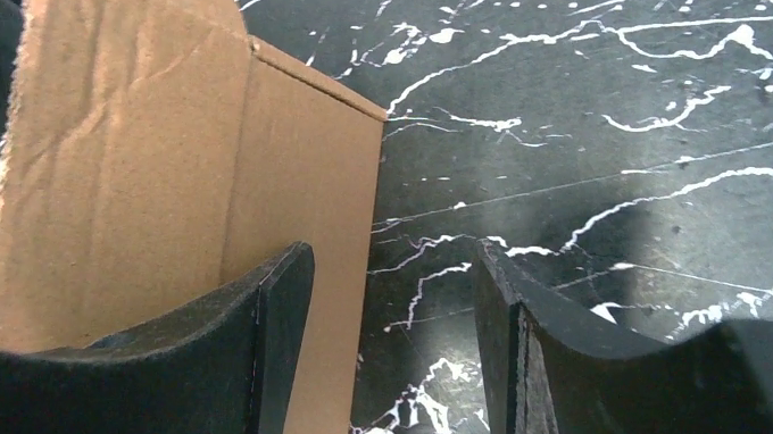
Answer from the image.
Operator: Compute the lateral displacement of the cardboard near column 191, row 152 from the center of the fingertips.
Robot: Left 4.2 centimetres.
